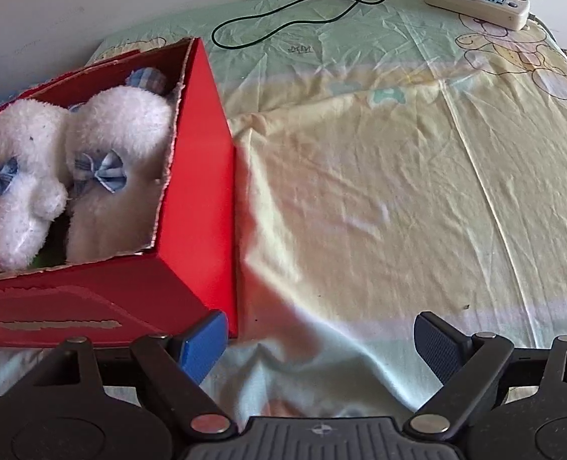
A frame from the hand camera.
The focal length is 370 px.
Input: distance camera the white power strip seen at (x=477, y=1)
Use mm.
Output: 424 mm.
Input: Measure the straight-line distance from the point at (x=169, y=124) to the white power strip seen at (x=477, y=1). Use mm.
Output: 497 mm.
Input: Kindly provide the distance between the point at (x=312, y=274) and the point at (x=393, y=157). Use mm.
Output: 135 mm.
